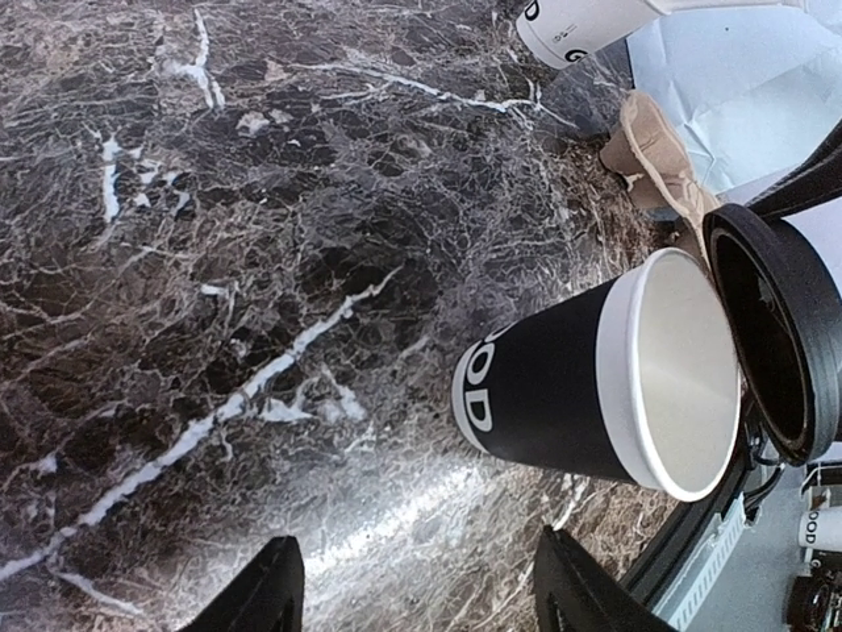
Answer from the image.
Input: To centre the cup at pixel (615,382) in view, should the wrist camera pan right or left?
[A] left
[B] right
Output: [B]
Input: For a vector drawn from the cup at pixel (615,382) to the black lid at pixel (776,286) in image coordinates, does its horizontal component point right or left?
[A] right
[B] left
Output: [A]
